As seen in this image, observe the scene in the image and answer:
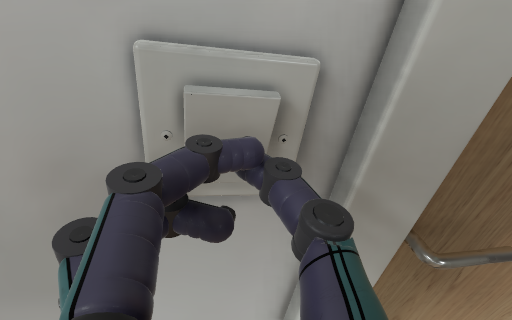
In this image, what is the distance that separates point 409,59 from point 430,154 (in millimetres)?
65

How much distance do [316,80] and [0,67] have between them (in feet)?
0.461

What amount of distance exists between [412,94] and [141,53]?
128mm

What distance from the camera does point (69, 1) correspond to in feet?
0.345

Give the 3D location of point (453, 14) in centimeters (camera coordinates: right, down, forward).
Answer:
(8.4, -6.2, 11.3)

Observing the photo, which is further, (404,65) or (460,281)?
(460,281)

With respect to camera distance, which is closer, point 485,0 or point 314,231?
point 314,231

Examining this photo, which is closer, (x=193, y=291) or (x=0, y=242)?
(x=0, y=242)

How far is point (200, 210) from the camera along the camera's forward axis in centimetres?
7.5

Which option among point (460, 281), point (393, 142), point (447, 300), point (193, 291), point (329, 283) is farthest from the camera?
point (447, 300)

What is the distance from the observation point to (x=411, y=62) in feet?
0.403

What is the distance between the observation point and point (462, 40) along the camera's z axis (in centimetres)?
12.1

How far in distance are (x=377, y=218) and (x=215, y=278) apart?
14.0 centimetres

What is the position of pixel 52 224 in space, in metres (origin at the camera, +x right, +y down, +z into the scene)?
(-0.126, 0.040, 0.164)

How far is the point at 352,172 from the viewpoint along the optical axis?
16.4 centimetres

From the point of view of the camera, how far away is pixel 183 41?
120 millimetres

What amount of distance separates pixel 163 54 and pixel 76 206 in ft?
0.362

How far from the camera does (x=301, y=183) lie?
7.8 cm

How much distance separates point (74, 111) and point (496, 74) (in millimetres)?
210

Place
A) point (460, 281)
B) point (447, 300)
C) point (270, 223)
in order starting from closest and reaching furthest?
point (270, 223), point (460, 281), point (447, 300)

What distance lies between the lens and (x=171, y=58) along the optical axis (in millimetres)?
115

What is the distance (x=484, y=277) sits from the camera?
0.458 meters

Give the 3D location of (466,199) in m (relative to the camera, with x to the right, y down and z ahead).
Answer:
(0.253, 0.047, 0.320)
